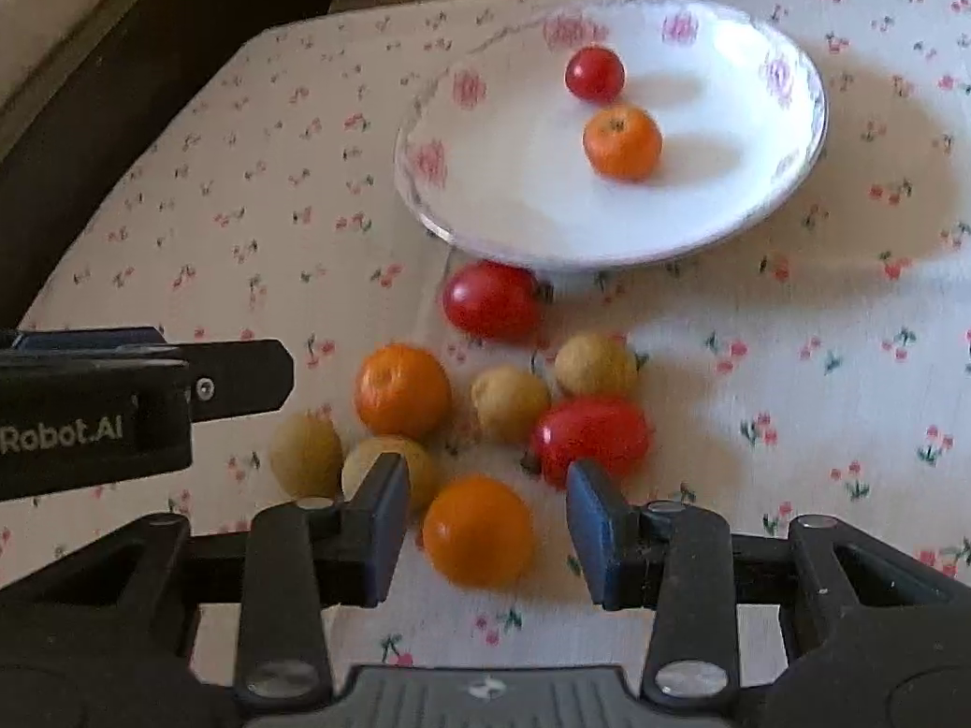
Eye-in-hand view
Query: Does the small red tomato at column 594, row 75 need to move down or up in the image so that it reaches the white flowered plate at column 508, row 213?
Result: down
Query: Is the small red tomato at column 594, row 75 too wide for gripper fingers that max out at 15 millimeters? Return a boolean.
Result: true
